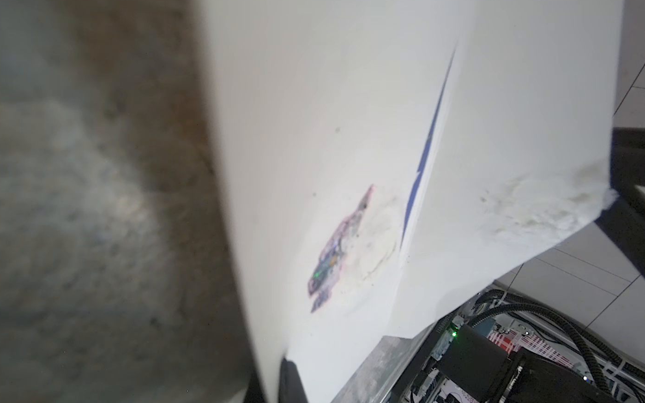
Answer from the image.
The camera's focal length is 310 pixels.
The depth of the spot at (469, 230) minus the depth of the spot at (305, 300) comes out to 6.0cm.
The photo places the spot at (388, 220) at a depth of 12.0cm.
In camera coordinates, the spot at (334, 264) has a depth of 9.8cm.
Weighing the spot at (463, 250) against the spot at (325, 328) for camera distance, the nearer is the spot at (325, 328).
